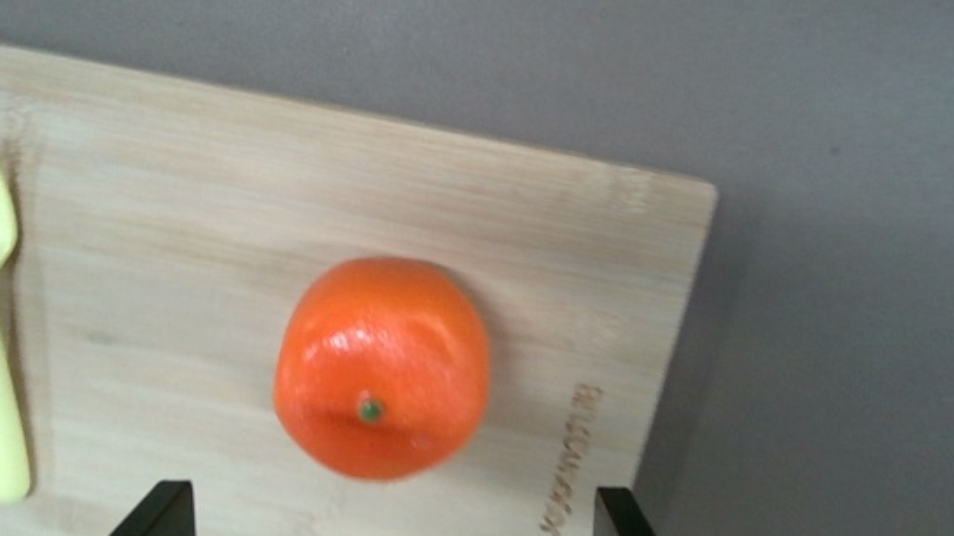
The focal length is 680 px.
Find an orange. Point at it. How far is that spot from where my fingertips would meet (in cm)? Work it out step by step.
Where the fingertips would meet: pixel (395, 523), depth ≈ 16.4 cm
Orange: pixel (384, 365), depth ≈ 21.3 cm
Ahead = object depth − fingertip depth = 21.3 − 16.4 = 4.9 cm
Right of the fingertips ≈ -0.6 cm
Down from the fingertips ≈ -3.1 cm
Straight-line distance = √(ahead² + right² + down²) = √(4.9² + (-0.6)² + (-3.1)²) = 5.8 cm
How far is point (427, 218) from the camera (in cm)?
25.2
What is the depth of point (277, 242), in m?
0.26
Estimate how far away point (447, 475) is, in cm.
27.9
